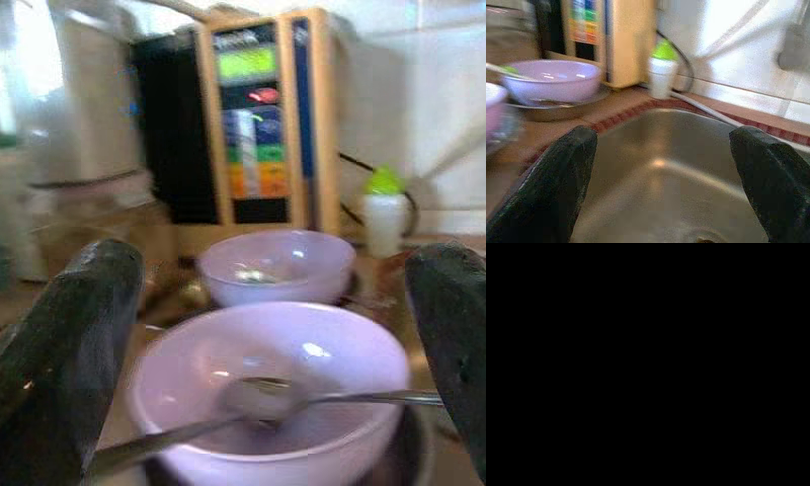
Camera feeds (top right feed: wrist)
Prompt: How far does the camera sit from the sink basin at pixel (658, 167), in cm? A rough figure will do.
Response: 44 centimeters

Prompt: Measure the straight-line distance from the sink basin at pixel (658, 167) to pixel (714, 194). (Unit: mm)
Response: 125 millimeters

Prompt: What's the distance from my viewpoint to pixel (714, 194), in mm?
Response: 401 millimeters

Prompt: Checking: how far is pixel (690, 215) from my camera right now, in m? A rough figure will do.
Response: 0.36 meters

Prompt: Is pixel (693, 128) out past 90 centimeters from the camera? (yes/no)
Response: No

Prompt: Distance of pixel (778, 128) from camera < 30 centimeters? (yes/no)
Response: No

